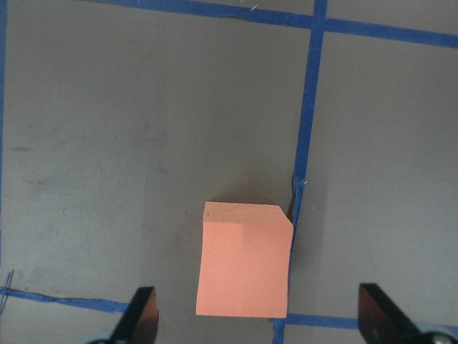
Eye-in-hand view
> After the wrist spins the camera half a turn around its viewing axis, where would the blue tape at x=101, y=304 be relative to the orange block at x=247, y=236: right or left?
right
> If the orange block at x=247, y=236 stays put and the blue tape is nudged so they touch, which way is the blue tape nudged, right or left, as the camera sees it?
right
